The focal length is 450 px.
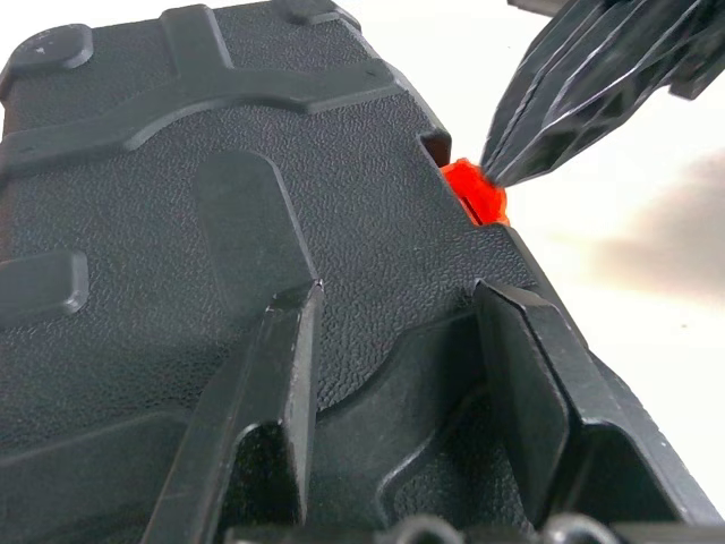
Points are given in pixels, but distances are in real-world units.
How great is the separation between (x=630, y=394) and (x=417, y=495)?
0.143ft

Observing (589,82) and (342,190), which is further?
(342,190)

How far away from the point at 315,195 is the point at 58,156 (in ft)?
0.239

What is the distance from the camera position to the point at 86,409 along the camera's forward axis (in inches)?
3.44

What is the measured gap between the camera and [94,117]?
133mm

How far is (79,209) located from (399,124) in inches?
3.61

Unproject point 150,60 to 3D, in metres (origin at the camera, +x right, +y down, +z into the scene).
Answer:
(-0.073, -0.073, 0.151)

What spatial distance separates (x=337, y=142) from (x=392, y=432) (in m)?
0.084

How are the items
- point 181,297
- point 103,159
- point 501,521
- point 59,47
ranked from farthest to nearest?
point 59,47 > point 103,159 > point 181,297 > point 501,521

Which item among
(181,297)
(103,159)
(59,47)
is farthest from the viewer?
(59,47)

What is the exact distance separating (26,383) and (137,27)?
13.5cm

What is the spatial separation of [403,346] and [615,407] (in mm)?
45

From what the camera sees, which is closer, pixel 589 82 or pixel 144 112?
pixel 589 82

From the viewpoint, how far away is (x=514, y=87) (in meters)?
0.109

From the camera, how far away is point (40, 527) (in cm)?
7.7

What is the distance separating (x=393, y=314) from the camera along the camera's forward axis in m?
0.100

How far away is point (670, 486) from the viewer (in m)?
0.053

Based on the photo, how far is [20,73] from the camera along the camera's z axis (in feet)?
0.478

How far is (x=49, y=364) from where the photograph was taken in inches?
3.62

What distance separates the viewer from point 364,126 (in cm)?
13.5

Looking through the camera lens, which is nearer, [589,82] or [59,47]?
[589,82]

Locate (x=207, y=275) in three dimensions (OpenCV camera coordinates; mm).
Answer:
(-37, 1, 105)

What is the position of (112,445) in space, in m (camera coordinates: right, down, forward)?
(-0.047, 0.033, 0.083)
